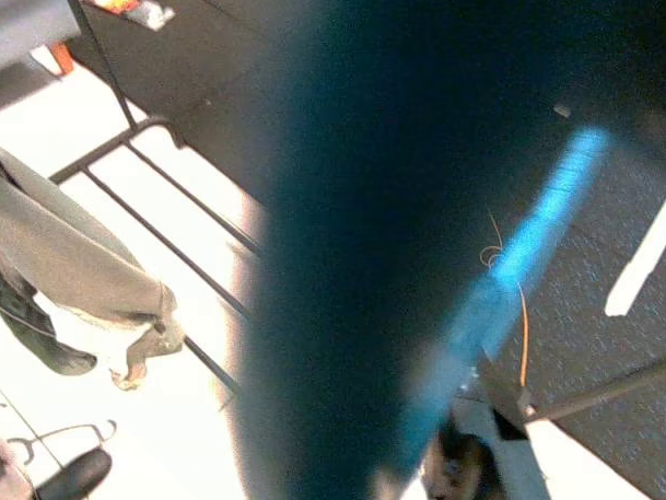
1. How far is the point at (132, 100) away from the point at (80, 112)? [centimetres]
13.7cm
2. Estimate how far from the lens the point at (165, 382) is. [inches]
34.0in
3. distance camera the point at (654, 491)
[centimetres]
78.1cm
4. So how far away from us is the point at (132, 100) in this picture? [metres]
1.184m
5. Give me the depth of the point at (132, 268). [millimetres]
377mm
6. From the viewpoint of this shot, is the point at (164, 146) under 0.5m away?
no
